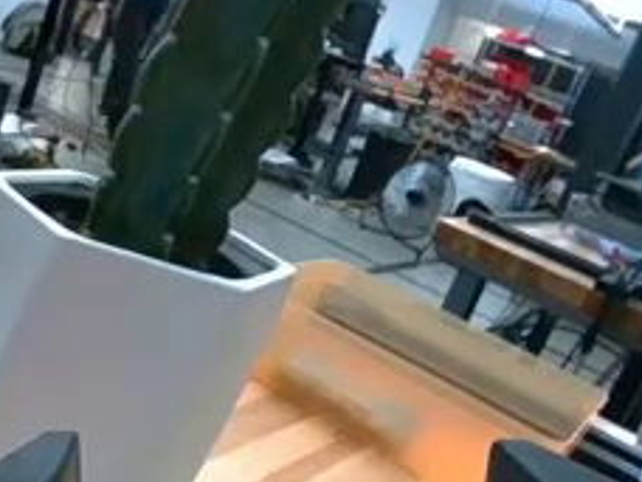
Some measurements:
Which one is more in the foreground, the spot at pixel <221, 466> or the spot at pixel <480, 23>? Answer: The spot at pixel <221, 466>
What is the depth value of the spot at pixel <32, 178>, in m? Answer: 0.38m
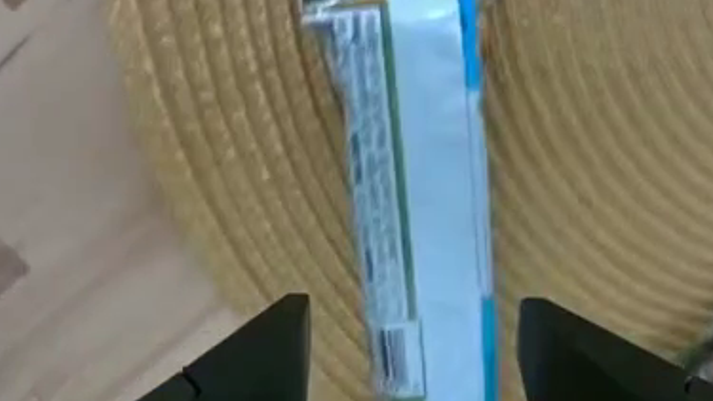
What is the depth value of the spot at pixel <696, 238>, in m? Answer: 0.16m
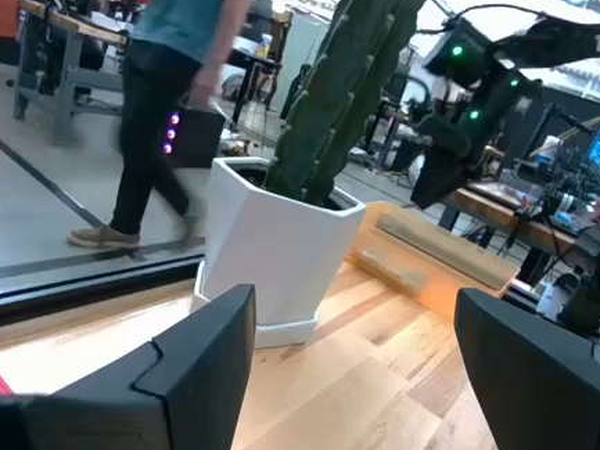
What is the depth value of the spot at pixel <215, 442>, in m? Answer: 0.08m
